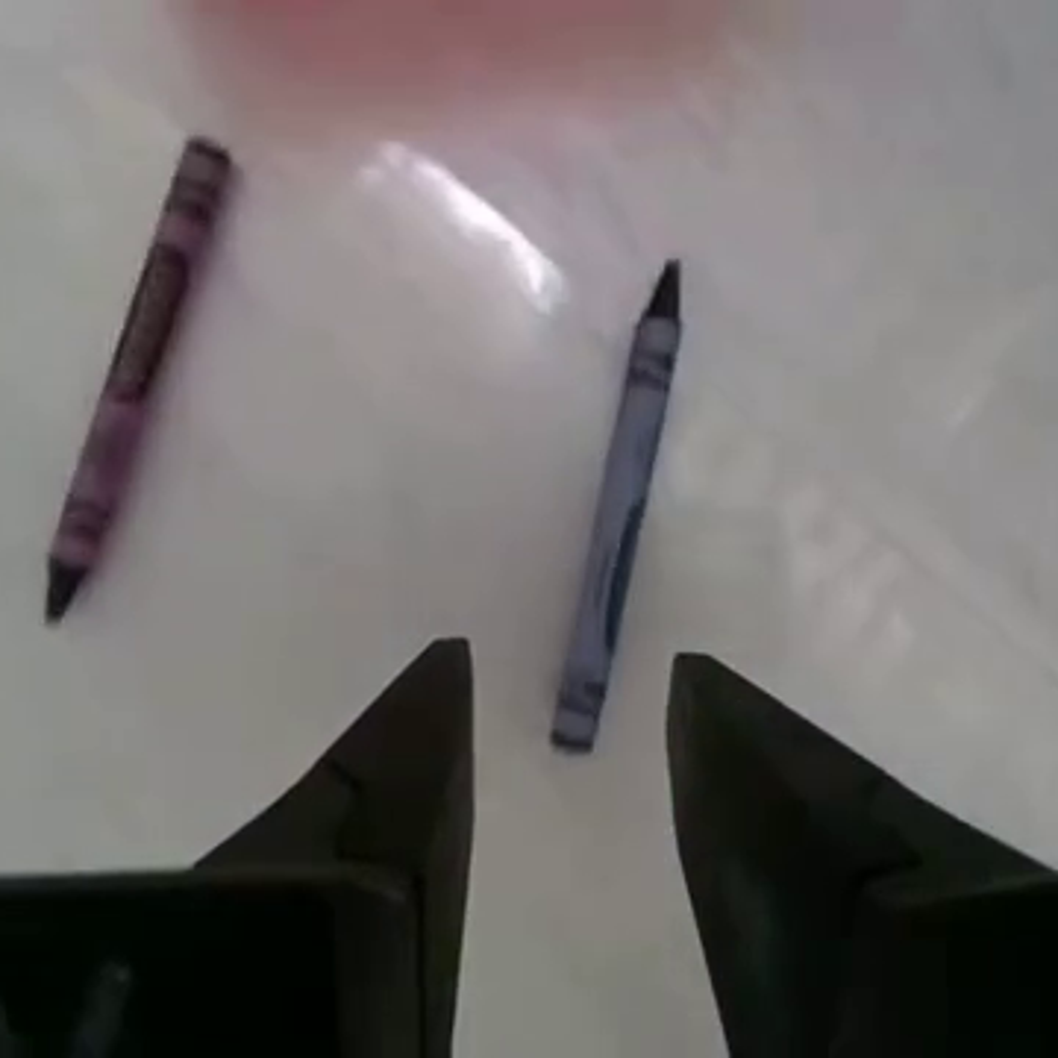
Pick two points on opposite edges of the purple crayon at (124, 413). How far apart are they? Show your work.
Real size ≈ 9.2 cm
Edges: (55, 620), (214, 144)
Size in pixels = √((214 - 55)² + (620 - 144)²) = 502 px
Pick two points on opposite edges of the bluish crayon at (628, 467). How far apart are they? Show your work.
Real size ≈ 8.9 cm
Edges: (568, 751), (672, 262)
Size in pixels = √((672 - 568)² + (751 - 262)²) = 500 px
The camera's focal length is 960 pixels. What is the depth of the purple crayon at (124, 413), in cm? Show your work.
Distance = focal length · real size / size in pixels = 960 · 9.2 / 502 = 17.6 cm
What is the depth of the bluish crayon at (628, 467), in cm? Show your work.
Distance = focal length · real size / size in pixels = 960 · 8.9 / 500 = 17.1 cm
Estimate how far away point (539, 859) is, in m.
0.176
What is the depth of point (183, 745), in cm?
17.9
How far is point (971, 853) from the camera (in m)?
0.063
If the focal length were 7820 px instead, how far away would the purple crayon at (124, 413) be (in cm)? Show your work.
Distance = focal length · real size / size in pixels = 7820 · 9.2 / 502 = 143.3 cm
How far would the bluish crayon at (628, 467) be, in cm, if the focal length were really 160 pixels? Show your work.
Distance = focal length · real size / size in pixels = 160 · 8.9 / 500 = 2.8 cm
